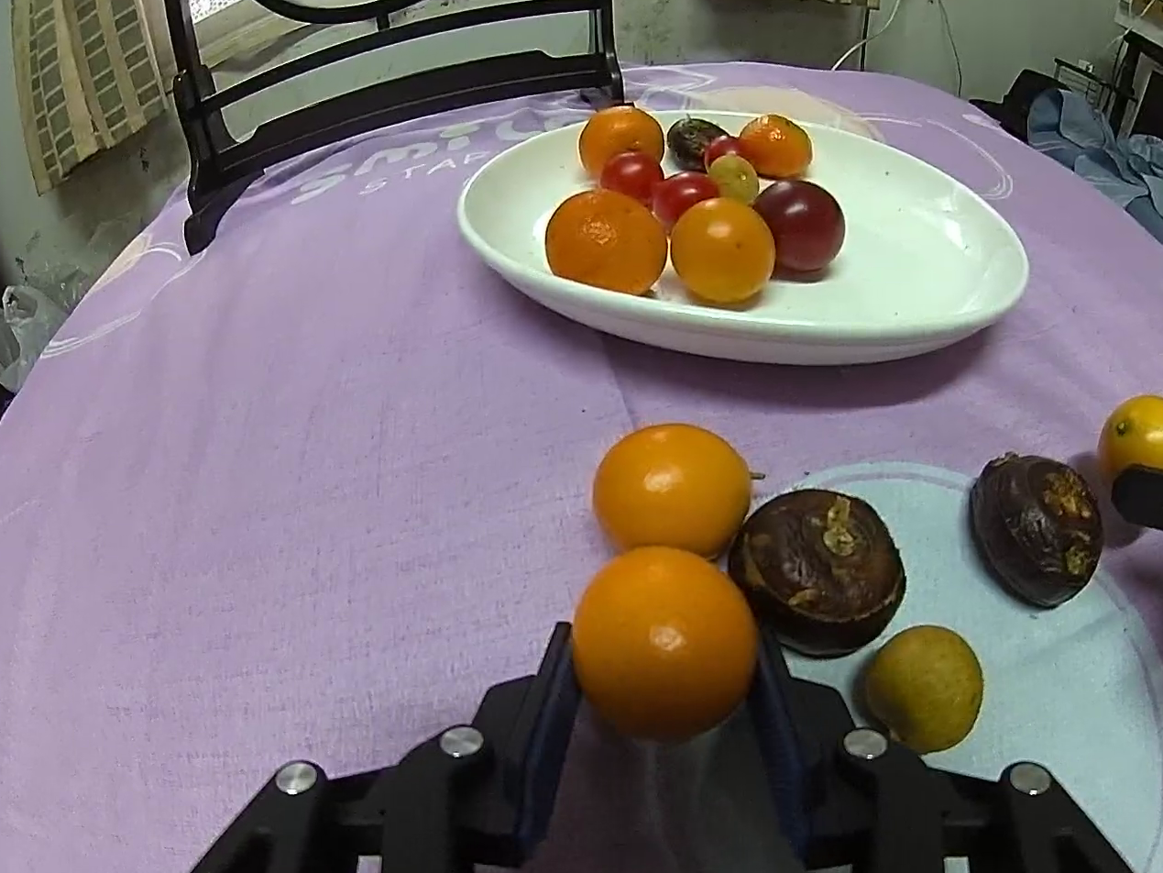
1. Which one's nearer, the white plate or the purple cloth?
The purple cloth.
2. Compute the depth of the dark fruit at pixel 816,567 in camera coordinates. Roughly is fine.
12 cm.
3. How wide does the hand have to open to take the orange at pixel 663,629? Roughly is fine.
3 cm.
